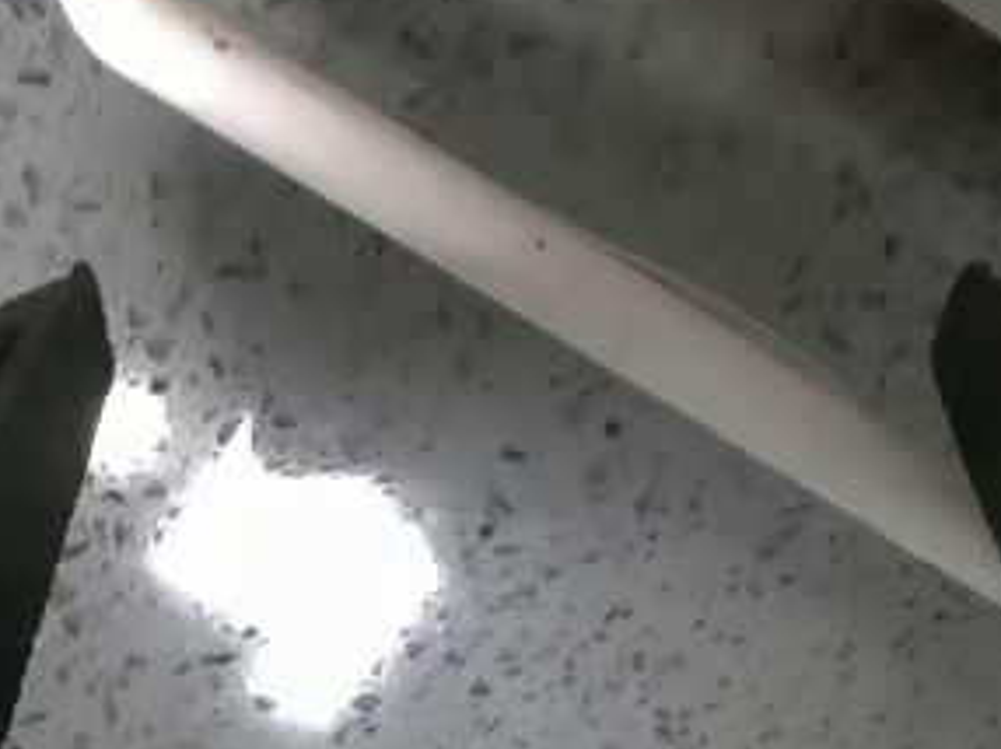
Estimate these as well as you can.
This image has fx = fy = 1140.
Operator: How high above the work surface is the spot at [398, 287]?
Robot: 0.000 m
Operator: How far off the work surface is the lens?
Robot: 0.153 m
